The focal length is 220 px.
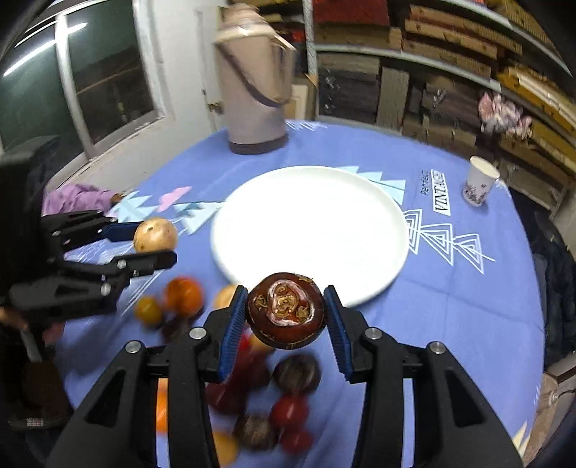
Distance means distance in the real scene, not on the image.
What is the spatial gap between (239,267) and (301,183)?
7.31 inches

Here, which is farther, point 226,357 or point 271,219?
point 271,219

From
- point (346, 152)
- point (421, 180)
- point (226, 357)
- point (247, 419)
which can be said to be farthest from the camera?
point (346, 152)

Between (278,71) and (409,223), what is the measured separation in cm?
41.8

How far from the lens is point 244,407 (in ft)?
0.491

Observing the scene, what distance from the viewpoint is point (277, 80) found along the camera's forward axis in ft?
1.338

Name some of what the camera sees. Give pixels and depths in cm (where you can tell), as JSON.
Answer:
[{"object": "tall beige thermos", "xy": [256, 86], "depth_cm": 37.6}, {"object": "dark red-brown fruit", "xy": [286, 310], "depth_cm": 10.0}, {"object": "paper cup", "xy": [479, 184]}]

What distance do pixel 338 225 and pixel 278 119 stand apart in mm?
328

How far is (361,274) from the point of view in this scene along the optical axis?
247 millimetres

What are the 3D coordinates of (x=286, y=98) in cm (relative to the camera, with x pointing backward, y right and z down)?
(-44.0, 0.4, -32.1)

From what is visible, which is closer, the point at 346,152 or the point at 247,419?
the point at 247,419

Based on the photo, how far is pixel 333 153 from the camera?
1.571 feet

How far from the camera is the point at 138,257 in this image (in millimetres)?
138

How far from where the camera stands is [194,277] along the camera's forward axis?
27.3 cm

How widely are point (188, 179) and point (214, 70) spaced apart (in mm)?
1334

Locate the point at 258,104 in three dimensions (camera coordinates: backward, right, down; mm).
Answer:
(-419, -57, -290)

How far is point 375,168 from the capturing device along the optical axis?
1.398 ft

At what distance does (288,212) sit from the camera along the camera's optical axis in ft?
1.102
